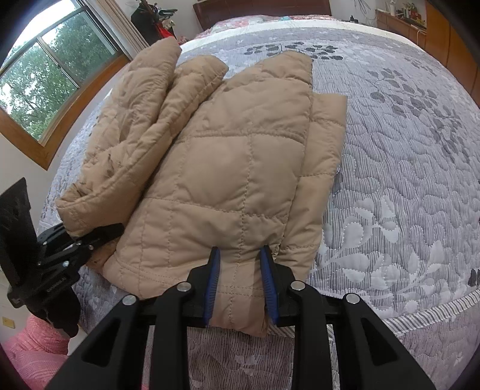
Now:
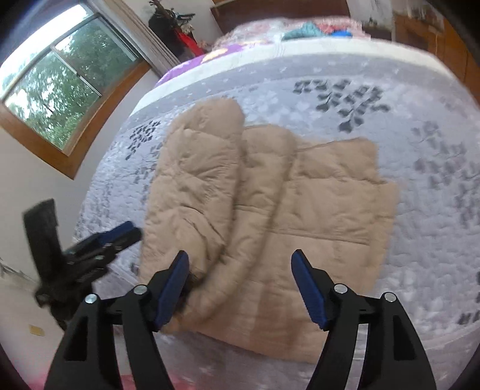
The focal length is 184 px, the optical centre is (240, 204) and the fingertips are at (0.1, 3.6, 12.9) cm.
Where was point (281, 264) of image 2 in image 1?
[180, 171]
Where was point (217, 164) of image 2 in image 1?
[143, 90]
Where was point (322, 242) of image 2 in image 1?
[233, 139]
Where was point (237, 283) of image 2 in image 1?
[132, 205]
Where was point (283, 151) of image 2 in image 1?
[202, 69]
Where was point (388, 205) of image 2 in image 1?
[331, 110]
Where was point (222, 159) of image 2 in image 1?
[149, 85]
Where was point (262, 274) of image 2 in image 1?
[161, 187]
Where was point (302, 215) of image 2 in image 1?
[210, 117]
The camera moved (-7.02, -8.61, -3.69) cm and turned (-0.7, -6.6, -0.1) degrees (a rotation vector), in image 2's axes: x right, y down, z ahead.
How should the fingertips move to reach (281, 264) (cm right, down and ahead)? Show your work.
In image 1: (180, 171)
Lens distortion: small
With the camera's turn undone = (180, 171) rotated by (0.7, 6.6, 0.1) degrees = (203, 170)
Shift in y = 170 - 264 = -94 px
Pixels from centre = 170 - 204 = -34 px
Depth = (focal length * move down - pixels from centre * move ahead) / shift = (184 * (-8.61) - (-34) * (-3.69)) / (-94) = (-1584.24 - 125.46) / (-94) = -1709.7 / (-94) = 18.2 cm
Right of the camera ~ 4.3 cm
Down from the camera ~ 6.2 cm
Offset = (right, down, depth) - fingertips = (4.3, 6.2, 18.2) - (0.1, 3.6, 12.9) = (4.2, 2.6, 5.3) cm
Would closing now pinch that exact spot? no
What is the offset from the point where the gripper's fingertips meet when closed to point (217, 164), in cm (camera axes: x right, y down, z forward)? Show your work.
In image 1: (143, 90)
Lens distortion: too large to triangulate
Depth ~ 18.2 cm
Right of the camera = (x - centre x) * depth / focal length = (217 - 240) * 18.2 / 184 = -2.3 cm
Down from the camera = (y - centre y) * depth / focal length = (164 - 204) * 18.2 / 184 = -4.0 cm
Offset = (right, down, depth) - fingertips = (-2.3, -4.0, 18.2) - (0.1, 3.6, 12.9) = (-2.4, -7.6, 5.3) cm
Would closing now pinch that exact spot? no
